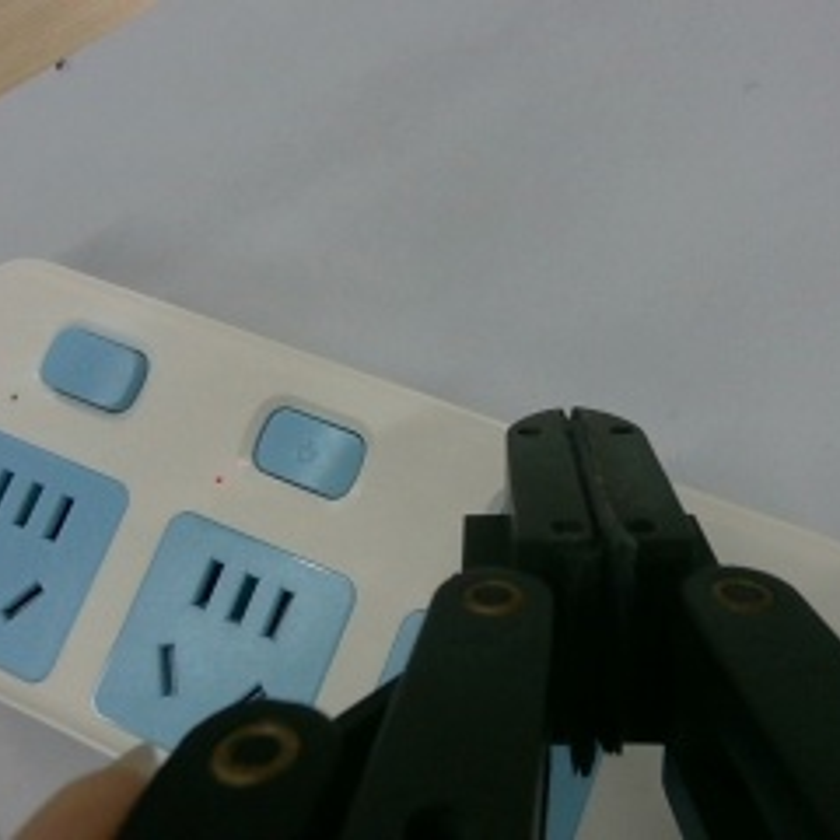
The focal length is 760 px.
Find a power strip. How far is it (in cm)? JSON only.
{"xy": [148, 540], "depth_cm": 12.2}
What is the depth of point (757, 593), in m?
0.072
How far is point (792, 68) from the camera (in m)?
0.161
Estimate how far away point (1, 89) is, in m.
0.212
